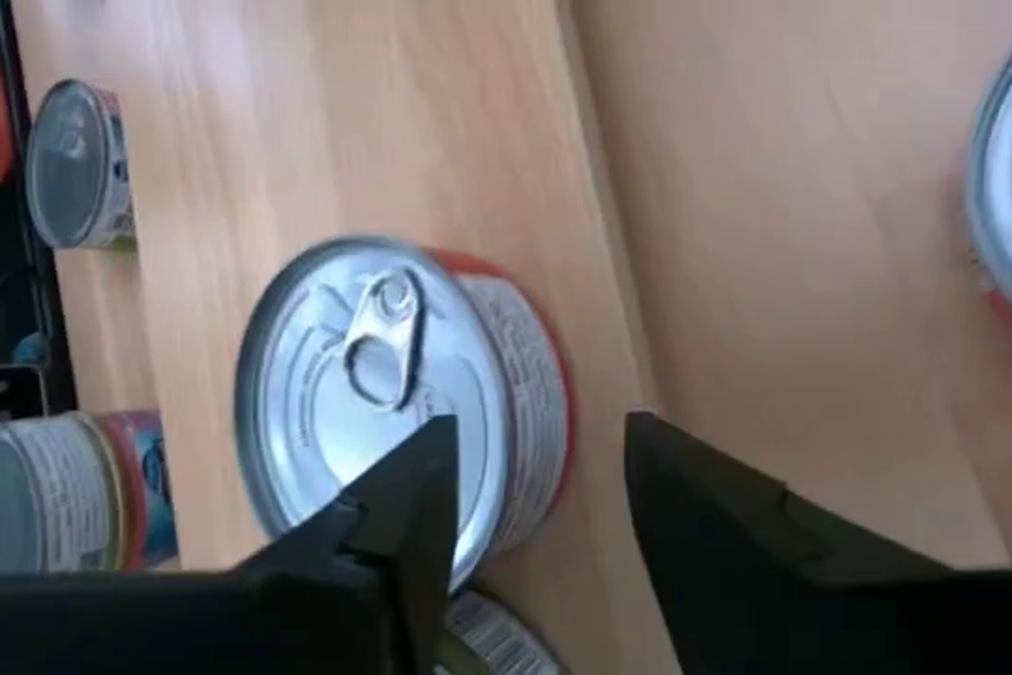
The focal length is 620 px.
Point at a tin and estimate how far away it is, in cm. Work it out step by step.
Position in the image: (79, 180)
Edges: (67, 81), (83, 246)
Size in pixels = sqrt((83 - 67)**2 + (246 - 81)**2) = 166 px
True size ~ 8.7 cm
Distance from the camera = focal length * true size / size in pixels = 620 * 8.7 / 166 = 32.5 cm
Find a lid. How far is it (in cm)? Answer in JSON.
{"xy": [366, 355], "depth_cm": 14.0}
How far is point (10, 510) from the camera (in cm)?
26.0
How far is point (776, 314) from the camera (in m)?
0.166
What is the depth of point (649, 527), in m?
0.094
